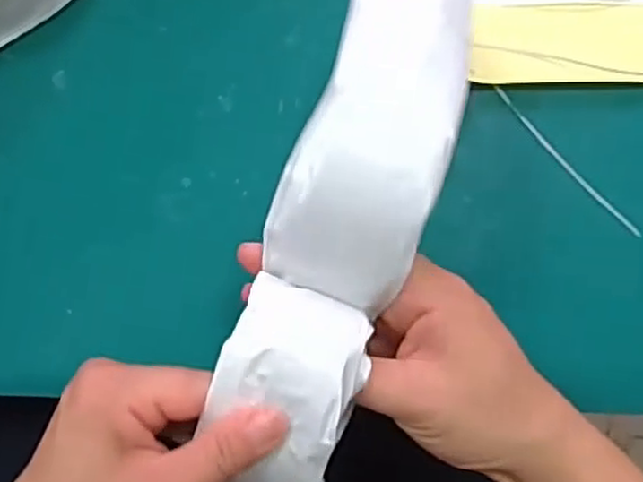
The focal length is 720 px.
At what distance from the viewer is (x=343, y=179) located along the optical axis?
0.275 meters

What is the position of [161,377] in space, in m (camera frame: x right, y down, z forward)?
(-0.061, 0.052, 0.268)

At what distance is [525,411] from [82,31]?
296 millimetres

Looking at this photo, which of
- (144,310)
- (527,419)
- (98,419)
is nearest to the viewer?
(98,419)

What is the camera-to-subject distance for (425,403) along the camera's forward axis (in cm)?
28.4

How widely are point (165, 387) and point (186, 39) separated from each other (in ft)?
0.714

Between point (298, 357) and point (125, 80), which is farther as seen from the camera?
point (125, 80)

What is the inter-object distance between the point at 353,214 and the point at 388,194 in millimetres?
15

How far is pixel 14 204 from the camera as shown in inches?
14.59

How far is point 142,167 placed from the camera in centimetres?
38.4

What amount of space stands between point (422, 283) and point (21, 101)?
0.791 feet

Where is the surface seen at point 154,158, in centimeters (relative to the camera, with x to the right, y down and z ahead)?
(-9.2, -4.6, 38.5)

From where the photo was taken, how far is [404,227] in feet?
0.913

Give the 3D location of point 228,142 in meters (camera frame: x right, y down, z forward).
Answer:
(-0.052, -0.055, 0.393)

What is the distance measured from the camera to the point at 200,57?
0.399m

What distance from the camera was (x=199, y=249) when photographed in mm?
386

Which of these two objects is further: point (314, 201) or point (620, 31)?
point (620, 31)

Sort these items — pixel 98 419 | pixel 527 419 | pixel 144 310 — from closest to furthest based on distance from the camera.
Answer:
pixel 98 419 → pixel 527 419 → pixel 144 310

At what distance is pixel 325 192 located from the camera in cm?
27.5

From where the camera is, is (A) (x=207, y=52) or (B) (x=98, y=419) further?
(A) (x=207, y=52)

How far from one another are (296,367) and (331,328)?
2.2cm

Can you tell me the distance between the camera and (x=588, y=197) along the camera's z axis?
0.420 metres

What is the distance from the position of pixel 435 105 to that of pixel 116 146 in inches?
7.25
